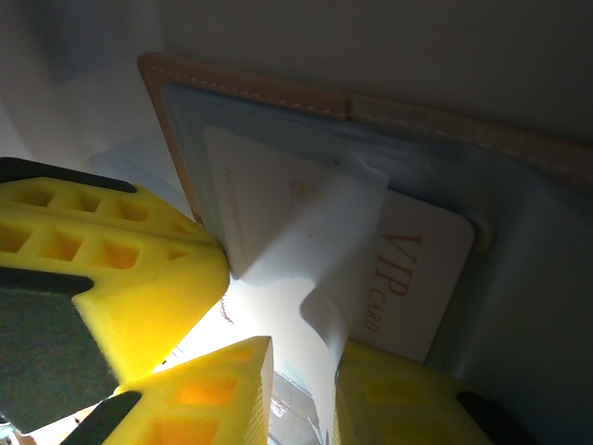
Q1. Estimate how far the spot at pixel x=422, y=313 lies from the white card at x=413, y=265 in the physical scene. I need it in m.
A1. ~0.011 metres

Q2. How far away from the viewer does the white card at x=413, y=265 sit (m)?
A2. About 0.059 metres from the camera.

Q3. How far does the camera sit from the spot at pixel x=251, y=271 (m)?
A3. Depth: 0.100 metres.

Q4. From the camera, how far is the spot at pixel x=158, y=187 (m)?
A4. Somewhere near 0.133 metres.

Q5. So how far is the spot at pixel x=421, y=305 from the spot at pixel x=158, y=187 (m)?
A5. Estimated: 0.104 metres.

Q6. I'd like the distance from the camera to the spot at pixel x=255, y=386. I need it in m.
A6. Close to 0.066 metres.

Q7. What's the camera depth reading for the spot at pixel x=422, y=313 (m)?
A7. Its depth is about 0.064 metres.

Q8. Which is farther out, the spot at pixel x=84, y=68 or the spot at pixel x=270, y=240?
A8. The spot at pixel x=84, y=68 is the farther one.

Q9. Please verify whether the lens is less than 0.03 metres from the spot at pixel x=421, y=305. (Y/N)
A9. N

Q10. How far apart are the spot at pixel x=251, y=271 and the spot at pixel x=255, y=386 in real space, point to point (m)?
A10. That's roughly 0.038 metres.

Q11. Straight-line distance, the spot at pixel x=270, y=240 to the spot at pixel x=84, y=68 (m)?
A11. Close to 0.094 metres.

